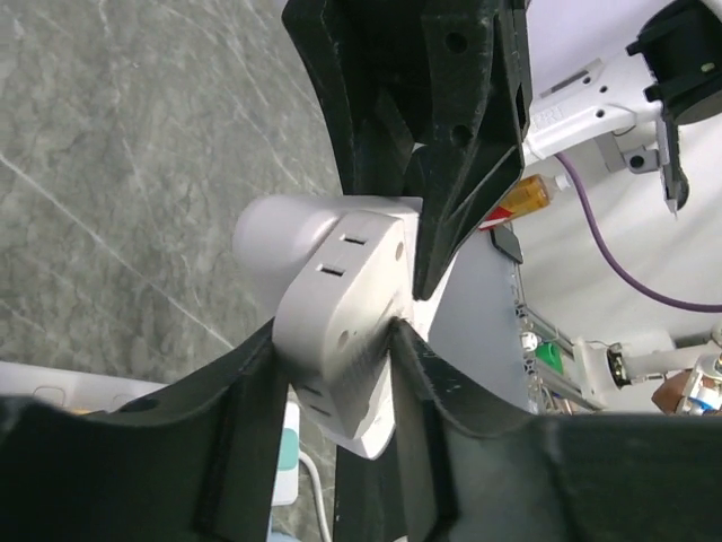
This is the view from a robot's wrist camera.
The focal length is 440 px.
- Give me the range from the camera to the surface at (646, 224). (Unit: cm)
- 116.1 centimeters
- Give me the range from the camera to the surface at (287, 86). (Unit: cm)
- 55.7 centimeters
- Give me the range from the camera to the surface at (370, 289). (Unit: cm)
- 12.7 centimeters
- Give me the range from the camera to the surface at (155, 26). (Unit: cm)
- 42.5 centimeters
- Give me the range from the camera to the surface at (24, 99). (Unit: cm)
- 31.2 centimeters
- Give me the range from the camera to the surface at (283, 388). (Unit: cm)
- 12.6 centimeters
